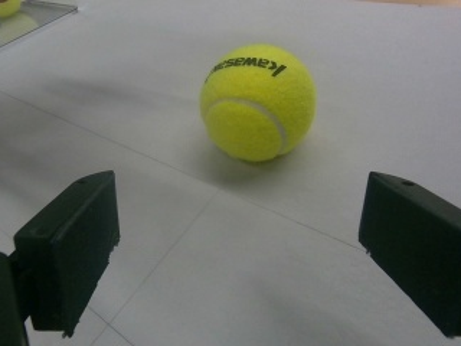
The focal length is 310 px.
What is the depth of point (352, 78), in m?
0.247
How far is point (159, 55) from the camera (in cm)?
31.8
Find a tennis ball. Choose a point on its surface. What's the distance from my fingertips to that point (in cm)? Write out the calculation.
Where the fingertips would meet: at (234, 191), depth ~ 11.2 cm
Tennis ball: at (258, 97), depth ~ 15.4 cm
Ahead = object depth - fingertip depth = 15.4 - 11.2 = 4.2 cm
Right of the fingertips ~ 1.5 cm
Down from the fingertips ~ -4.4 cm
Total distance = sqrt(ahead**2 + right**2 + down**2) = sqrt(4.2**2 + 1.5**2 + (-4.4)**2) = 6.3 cm
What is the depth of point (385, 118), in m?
0.210
